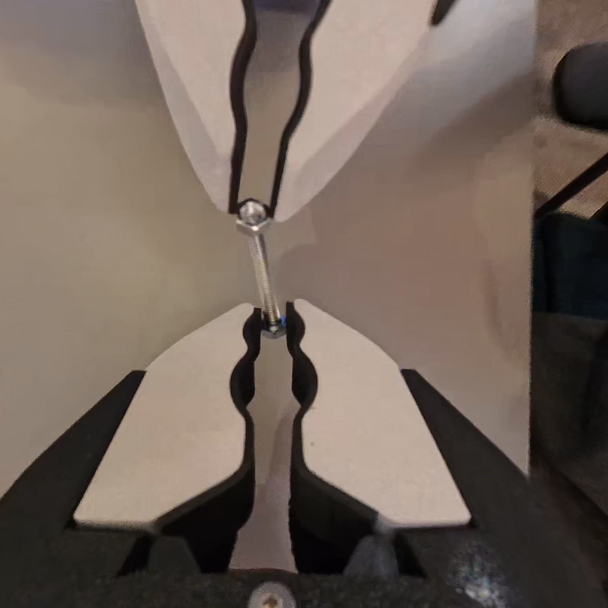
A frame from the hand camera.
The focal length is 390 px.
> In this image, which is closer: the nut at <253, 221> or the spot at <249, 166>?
nut at <253, 221>
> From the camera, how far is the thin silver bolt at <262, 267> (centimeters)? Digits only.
13
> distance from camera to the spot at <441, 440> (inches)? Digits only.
3
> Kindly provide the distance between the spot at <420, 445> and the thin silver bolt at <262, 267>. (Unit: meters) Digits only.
0.08
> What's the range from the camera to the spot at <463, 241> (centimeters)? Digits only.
25
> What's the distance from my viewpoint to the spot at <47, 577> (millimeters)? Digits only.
50
